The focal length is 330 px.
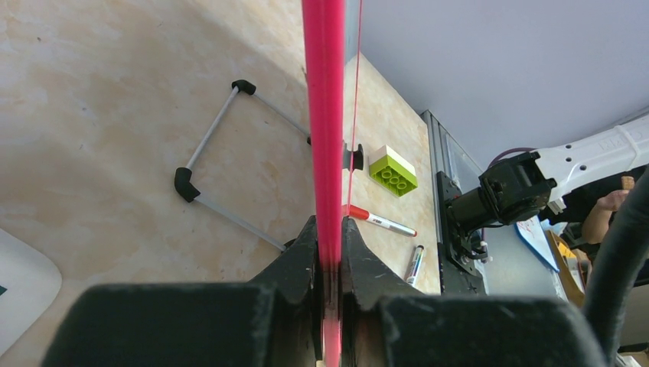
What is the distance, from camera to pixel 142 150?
0.229 meters

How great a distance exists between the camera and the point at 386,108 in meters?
0.595

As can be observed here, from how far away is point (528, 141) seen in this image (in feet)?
2.591

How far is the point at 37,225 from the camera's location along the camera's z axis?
0.553 ft

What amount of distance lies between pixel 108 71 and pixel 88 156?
76mm

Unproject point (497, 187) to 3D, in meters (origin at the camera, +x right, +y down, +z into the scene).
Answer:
(0.245, 0.006, 0.482)

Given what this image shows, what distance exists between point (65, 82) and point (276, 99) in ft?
0.645

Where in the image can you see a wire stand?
(223,160)

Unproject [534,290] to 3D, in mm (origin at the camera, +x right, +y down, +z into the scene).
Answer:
(431, 227, 691)

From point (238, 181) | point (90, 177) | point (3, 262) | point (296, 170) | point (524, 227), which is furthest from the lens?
point (524, 227)

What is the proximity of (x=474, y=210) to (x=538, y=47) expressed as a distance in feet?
1.278

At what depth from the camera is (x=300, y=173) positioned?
1.115ft

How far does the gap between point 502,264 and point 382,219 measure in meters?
0.375

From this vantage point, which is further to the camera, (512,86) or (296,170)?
(512,86)

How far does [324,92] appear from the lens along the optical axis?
6.3cm

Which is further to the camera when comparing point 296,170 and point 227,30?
point 227,30

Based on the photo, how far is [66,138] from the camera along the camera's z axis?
0.198 metres

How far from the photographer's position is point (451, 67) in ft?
2.298
